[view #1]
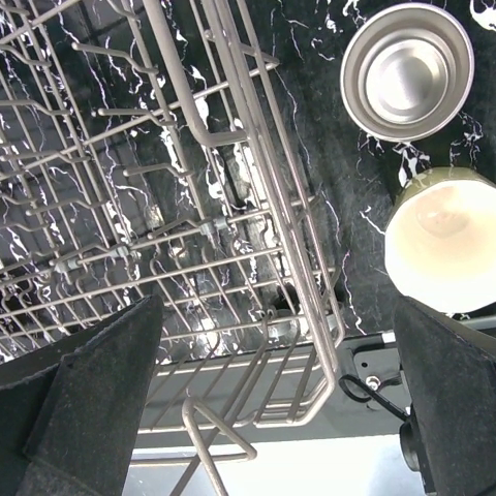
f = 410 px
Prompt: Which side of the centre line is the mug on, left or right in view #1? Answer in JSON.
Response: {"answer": "right"}

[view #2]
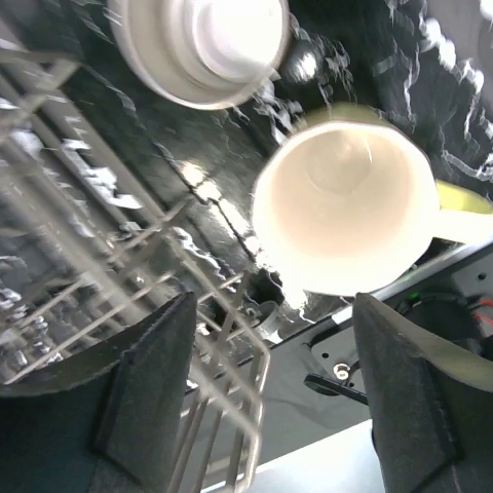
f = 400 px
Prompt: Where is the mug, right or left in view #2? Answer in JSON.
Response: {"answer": "right"}

